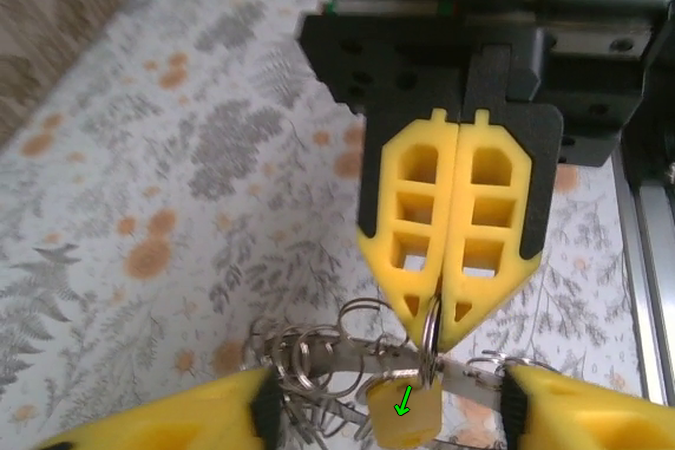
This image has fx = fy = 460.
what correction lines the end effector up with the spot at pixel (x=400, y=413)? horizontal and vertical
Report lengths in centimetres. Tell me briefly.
0.3 centimetres right and 3.4 centimetres down should do it.
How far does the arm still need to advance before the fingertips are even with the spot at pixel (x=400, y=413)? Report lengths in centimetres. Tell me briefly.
Approximately 2.3 centimetres.
